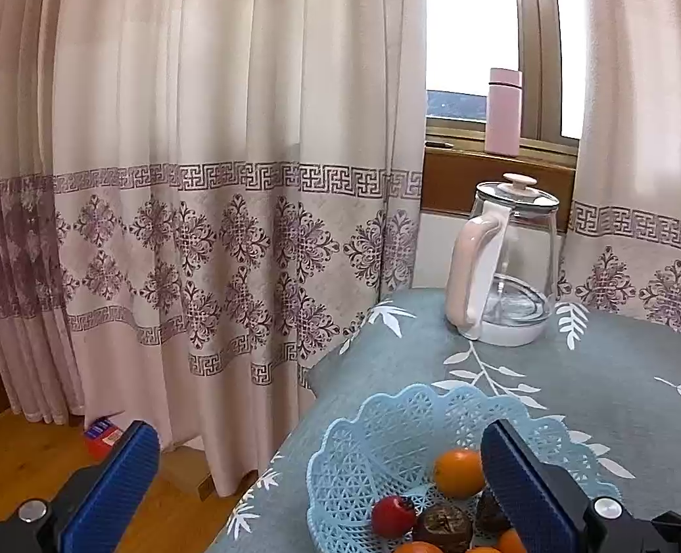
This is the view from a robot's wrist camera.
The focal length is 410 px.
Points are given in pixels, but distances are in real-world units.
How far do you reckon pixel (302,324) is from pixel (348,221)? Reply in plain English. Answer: Pixel (302,324) and pixel (348,221) are 9.0 inches apart.
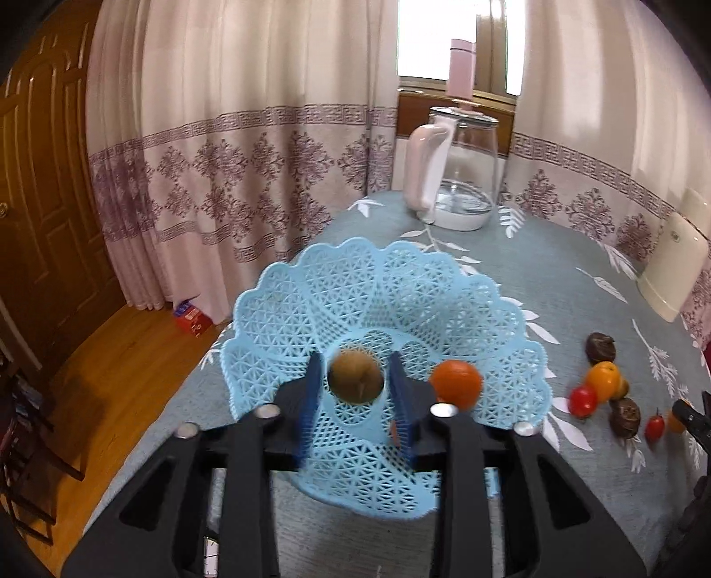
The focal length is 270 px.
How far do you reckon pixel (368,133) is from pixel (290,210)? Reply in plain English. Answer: Pixel (368,133) and pixel (290,210) are 11.6 inches apart.
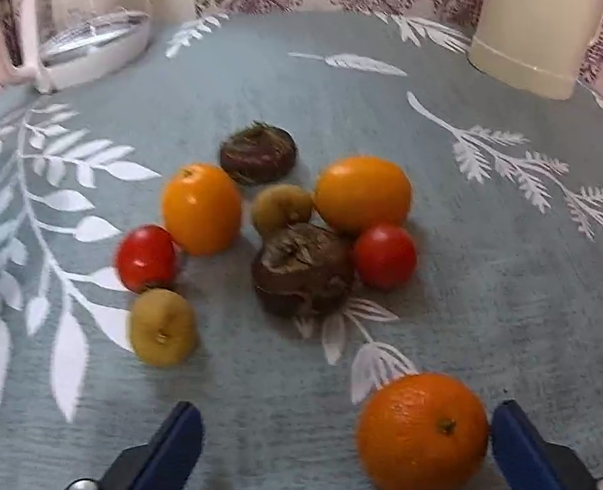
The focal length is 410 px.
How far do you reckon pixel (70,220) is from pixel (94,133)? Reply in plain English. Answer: Pixel (70,220) and pixel (94,133) are 3.8 inches apart.
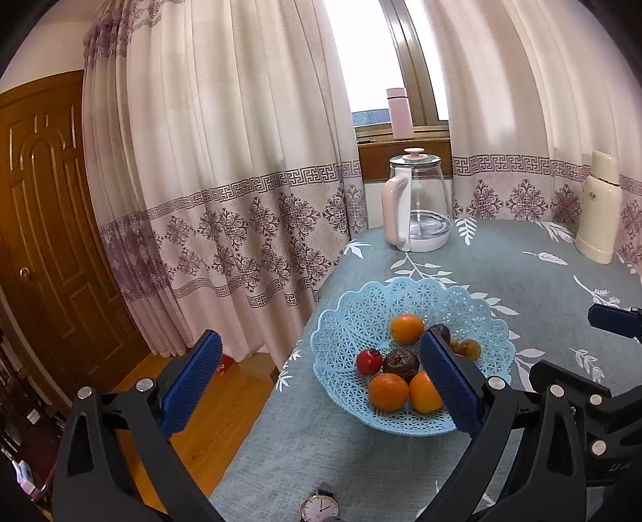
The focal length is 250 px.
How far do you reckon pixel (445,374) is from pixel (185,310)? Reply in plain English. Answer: Pixel (445,374) and pixel (185,310) are 49.5 inches apart.
